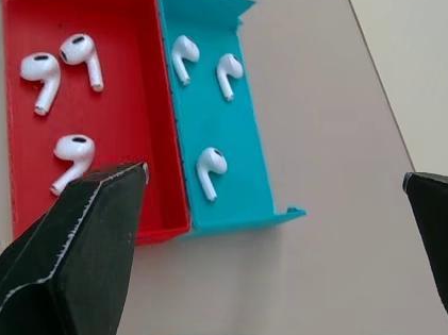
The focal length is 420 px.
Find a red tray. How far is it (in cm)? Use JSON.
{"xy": [131, 129], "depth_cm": 24.0}
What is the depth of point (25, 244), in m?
0.063
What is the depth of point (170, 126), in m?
0.221
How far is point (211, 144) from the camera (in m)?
0.260
